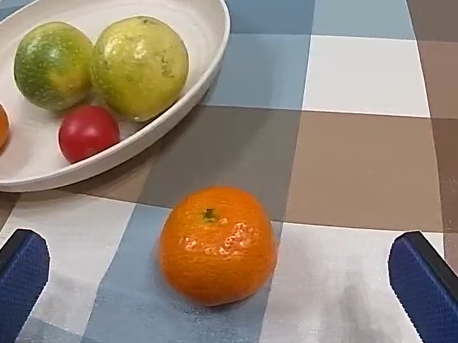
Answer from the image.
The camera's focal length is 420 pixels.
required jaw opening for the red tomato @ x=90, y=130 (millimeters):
30
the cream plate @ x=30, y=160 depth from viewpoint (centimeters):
22.3
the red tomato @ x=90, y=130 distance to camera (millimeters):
193
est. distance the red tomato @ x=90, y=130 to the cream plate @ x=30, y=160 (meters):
0.059
